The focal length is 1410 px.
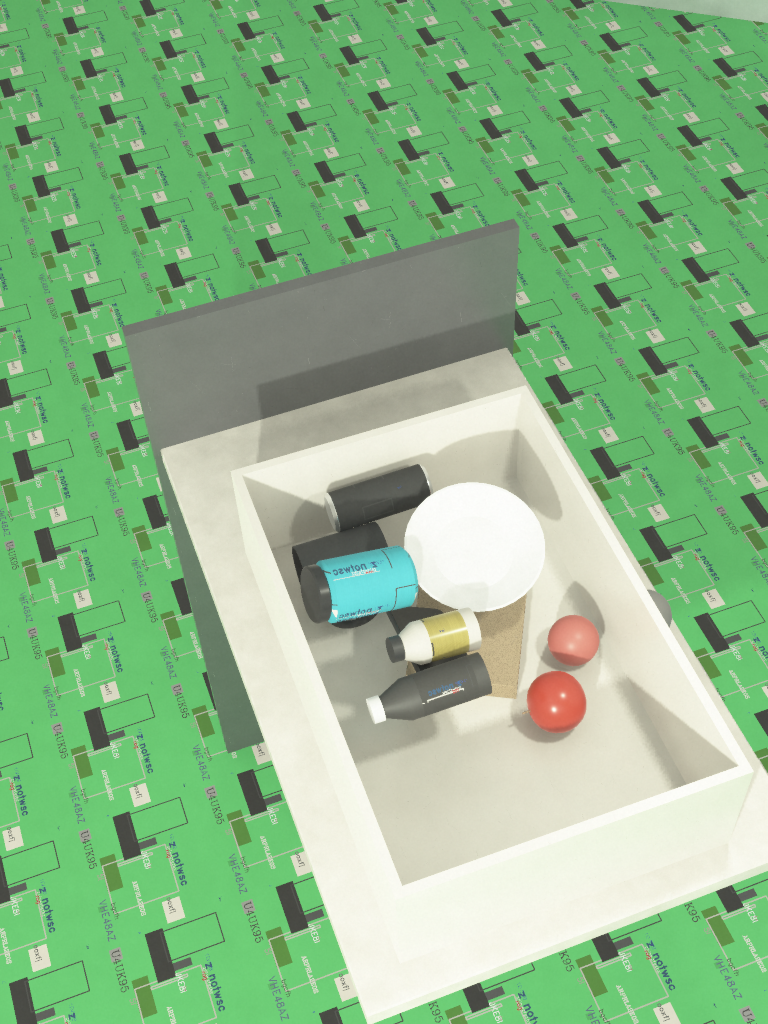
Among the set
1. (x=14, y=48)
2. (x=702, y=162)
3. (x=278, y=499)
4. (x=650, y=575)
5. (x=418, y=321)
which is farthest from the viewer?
(x=14, y=48)

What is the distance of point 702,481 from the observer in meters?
3.080

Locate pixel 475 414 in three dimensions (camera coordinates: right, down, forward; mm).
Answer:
(118, -126, 1826)

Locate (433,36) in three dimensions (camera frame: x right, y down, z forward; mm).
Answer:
(147, -1408, 4173)

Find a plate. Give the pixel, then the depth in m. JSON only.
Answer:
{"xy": [475, 546], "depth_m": 1.725}

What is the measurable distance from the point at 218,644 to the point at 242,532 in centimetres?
61.4

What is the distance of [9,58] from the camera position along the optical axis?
4178 mm

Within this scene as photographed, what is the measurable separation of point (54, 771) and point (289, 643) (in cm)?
118.4

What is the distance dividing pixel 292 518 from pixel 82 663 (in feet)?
3.736

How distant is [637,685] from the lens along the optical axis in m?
1.720

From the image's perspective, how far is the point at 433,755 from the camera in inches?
66.52

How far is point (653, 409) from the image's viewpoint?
321.7 centimetres

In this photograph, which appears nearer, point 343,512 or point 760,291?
point 343,512

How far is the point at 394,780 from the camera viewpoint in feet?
5.481

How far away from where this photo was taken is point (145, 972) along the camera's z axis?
8.004ft

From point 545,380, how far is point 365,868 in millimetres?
1878

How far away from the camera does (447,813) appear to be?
1.642 m

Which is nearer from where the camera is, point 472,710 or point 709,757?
point 709,757
